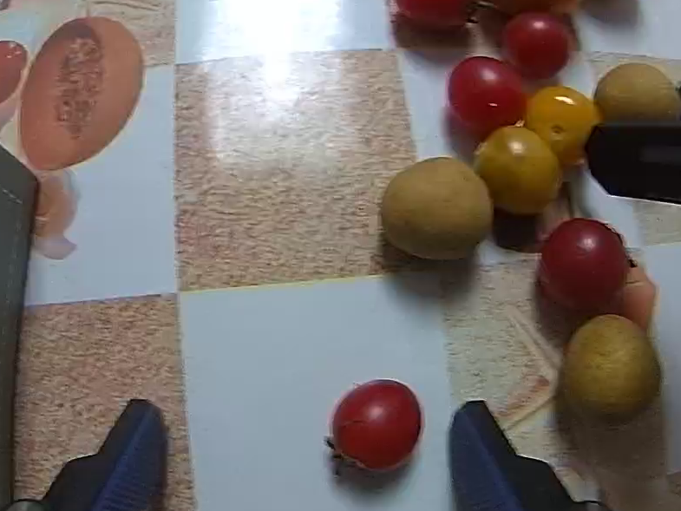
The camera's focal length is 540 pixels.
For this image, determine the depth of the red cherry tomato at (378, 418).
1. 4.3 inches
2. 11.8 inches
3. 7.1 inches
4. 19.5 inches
1. 4.3 inches
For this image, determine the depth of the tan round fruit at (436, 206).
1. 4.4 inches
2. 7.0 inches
1. 4.4 inches
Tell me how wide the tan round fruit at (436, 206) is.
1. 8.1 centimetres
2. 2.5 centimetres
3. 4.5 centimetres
2. 2.5 centimetres
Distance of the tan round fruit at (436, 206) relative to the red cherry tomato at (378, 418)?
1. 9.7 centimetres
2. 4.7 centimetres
2. 4.7 centimetres
